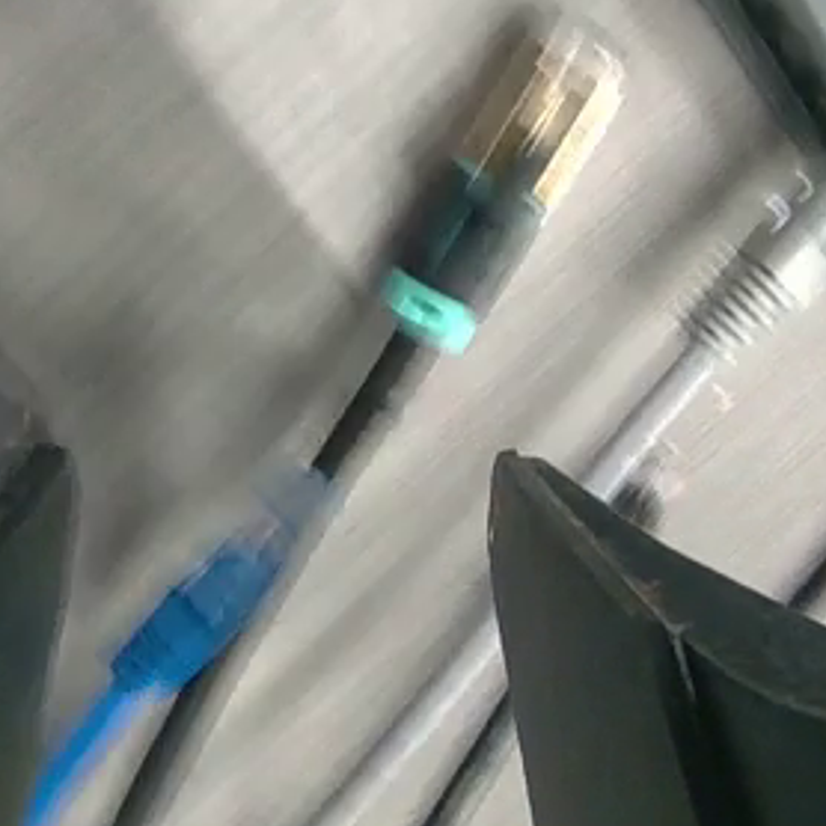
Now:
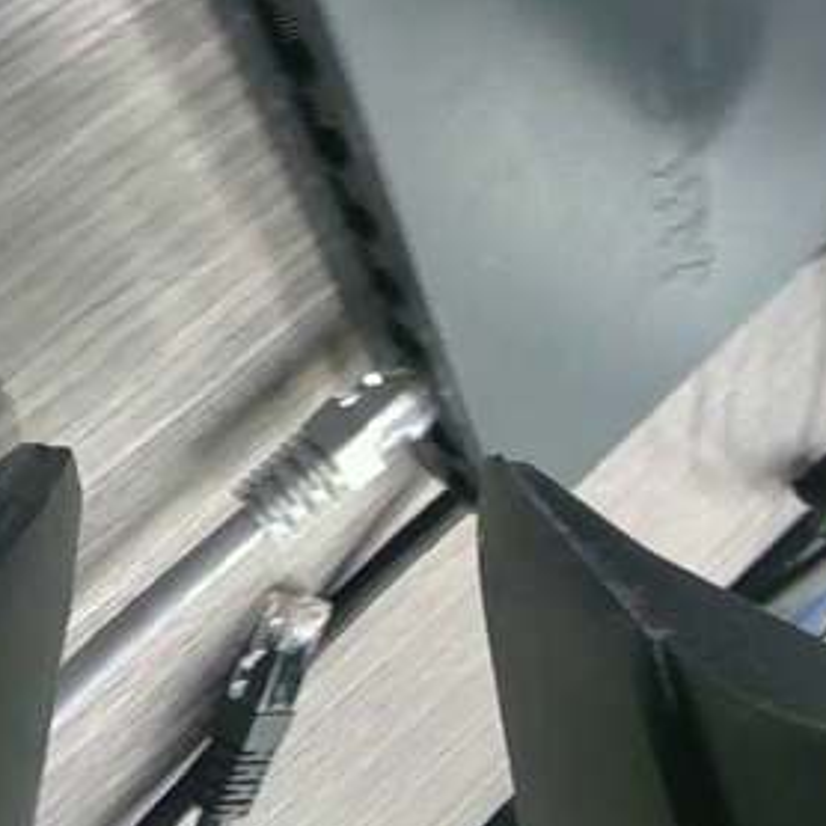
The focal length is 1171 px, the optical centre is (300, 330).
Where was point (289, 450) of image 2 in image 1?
moved
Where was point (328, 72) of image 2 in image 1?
moved
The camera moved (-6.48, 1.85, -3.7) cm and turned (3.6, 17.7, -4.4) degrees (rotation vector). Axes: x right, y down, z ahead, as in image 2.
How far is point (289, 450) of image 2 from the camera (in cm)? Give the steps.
In image 1: it moved, so can't triangulate
Estimated depth: about 17.9 cm
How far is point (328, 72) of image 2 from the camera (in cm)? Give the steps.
In image 1: it moved, so can't triangulate
Estimated depth: about 12.9 cm
